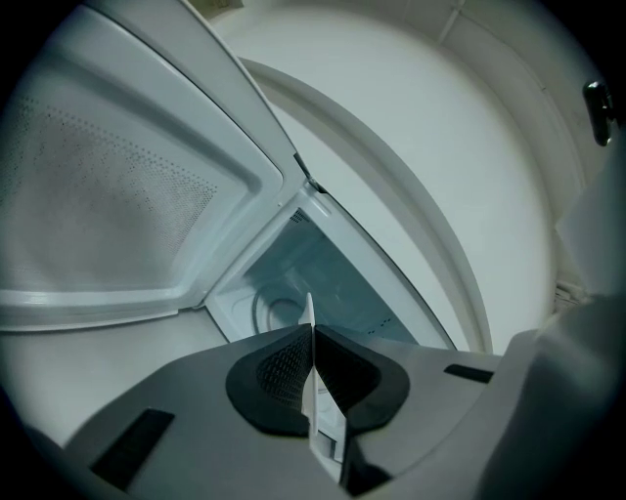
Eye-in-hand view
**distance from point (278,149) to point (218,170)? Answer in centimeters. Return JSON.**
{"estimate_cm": 4.5}

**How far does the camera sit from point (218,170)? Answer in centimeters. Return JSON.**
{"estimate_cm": 8.4}

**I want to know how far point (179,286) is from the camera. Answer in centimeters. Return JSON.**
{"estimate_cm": 13.5}

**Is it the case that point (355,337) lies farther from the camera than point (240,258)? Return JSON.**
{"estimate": false}

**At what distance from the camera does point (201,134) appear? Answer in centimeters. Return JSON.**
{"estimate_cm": 5.4}

